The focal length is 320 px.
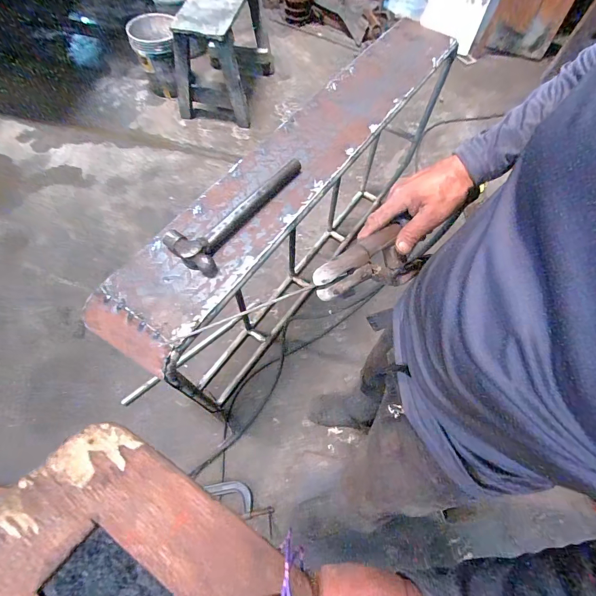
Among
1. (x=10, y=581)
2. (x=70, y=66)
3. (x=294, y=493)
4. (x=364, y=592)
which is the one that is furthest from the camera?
(x=70, y=66)

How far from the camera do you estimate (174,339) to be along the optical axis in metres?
0.54

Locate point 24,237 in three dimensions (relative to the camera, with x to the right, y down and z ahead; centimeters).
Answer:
(-131.4, -29.0, 154.5)

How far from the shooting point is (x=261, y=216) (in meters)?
0.66

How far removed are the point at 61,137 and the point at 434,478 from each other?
2.56 meters

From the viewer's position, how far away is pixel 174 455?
1117 mm

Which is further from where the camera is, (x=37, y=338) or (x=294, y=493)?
(x=37, y=338)

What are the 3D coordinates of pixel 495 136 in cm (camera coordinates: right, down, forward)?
(23.4, -19.1, 38.3)

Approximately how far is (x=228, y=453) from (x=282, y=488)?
22.6cm

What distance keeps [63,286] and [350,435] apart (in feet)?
4.63

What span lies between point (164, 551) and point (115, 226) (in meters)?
1.74

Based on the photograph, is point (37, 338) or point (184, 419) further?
point (37, 338)

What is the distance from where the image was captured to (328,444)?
1217mm

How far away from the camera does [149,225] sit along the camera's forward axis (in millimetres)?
1675

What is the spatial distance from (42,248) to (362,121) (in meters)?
1.58

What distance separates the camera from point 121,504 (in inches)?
8.78

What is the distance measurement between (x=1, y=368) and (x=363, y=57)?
1.69 metres

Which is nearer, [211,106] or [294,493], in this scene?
[294,493]

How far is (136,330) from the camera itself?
1.800 feet

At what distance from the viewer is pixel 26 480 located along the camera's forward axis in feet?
0.72

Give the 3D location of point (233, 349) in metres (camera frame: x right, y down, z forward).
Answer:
(-0.268, 0.212, 1.338)

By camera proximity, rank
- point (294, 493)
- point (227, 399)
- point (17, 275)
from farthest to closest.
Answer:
point (17, 275) → point (227, 399) → point (294, 493)

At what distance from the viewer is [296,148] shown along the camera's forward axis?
73.8cm
